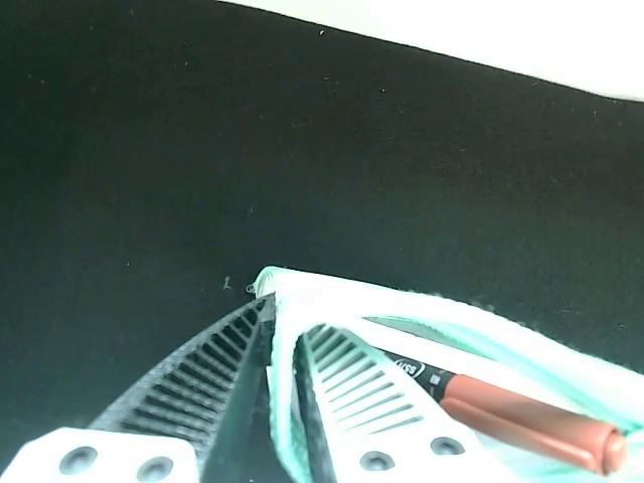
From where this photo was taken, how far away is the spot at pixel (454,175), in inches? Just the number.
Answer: 12.3
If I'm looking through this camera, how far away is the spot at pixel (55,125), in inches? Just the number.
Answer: 11.3
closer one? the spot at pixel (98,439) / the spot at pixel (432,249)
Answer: spot at pixel (98,439)
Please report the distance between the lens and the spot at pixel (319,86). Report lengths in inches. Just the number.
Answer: 12.3
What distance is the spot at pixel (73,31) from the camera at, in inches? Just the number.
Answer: 11.8
